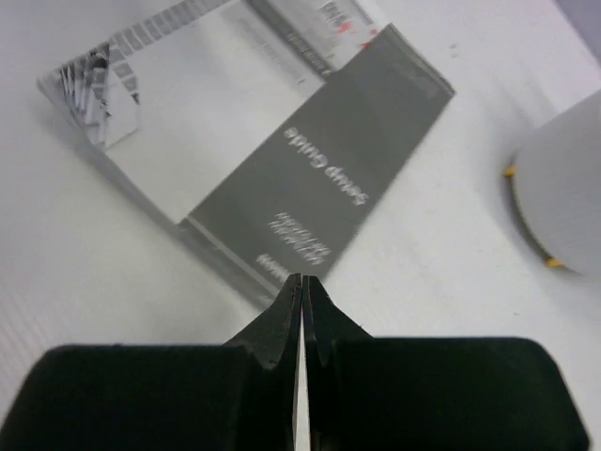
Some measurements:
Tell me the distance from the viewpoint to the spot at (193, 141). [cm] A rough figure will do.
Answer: 23
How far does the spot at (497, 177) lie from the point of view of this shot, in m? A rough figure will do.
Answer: 0.34
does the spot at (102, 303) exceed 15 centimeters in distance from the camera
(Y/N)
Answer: Y
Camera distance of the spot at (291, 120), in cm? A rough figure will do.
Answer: 26
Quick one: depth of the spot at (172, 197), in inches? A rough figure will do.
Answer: 9
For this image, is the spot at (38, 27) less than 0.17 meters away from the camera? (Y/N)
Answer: N
